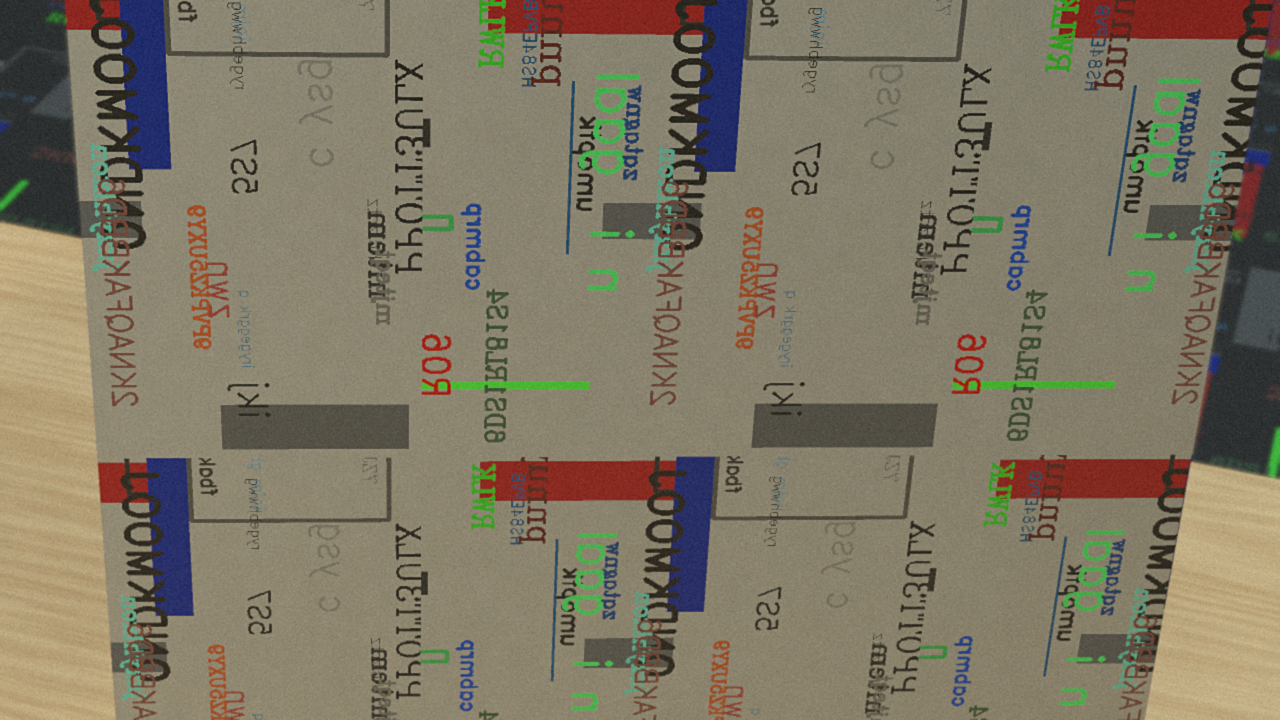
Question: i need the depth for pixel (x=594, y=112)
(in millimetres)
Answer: 411 mm.

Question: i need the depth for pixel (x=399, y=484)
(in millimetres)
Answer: 444 mm.

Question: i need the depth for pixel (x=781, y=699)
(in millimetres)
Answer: 473 mm.

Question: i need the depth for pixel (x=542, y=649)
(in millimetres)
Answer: 464 mm.

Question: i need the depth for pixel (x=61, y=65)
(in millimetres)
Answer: 2150 mm.

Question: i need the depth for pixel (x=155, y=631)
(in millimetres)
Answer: 456 mm.

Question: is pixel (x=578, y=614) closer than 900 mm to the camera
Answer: Yep.

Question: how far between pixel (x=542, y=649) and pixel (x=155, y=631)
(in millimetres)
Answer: 60 mm.

